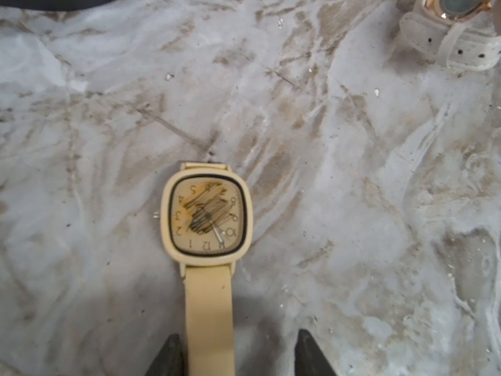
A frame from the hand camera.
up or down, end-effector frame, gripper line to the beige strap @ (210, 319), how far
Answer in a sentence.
Viewed through the wrist-mounted camera, the beige strap @ (210, 319) is displaced vertically from the gripper's boresight by 1.5 cm up.
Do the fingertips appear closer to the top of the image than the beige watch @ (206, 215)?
No.
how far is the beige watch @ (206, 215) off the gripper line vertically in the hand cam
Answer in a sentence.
In the wrist view, the vertical jog that puts the tool tip in line with the beige watch @ (206, 215) is 3.6 cm up.
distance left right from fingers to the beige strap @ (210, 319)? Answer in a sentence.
The side offset from the fingertips to the beige strap @ (210, 319) works out to 0.8 cm left.
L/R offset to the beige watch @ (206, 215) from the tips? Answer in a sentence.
For the fingers to line up with the beige watch @ (206, 215), the hand should shift 1.0 cm left.
